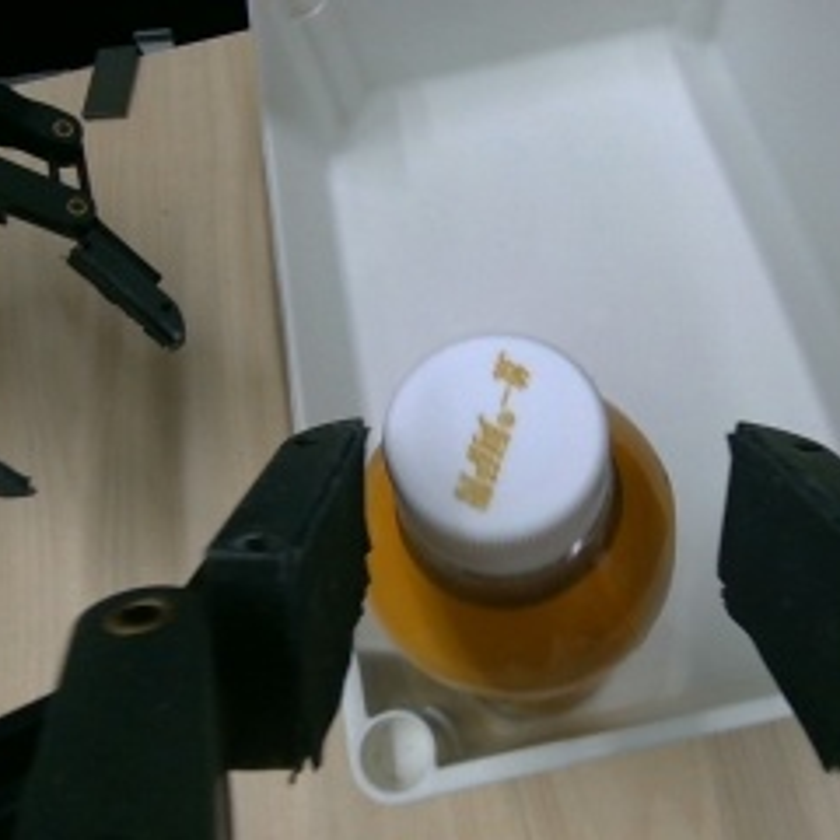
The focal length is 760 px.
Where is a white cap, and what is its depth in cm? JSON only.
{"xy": [495, 425], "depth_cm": 8.0}
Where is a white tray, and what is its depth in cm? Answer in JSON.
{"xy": [649, 183], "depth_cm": 31.7}
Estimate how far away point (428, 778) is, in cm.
16.1
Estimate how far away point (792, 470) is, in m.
0.086
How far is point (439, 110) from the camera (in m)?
0.342
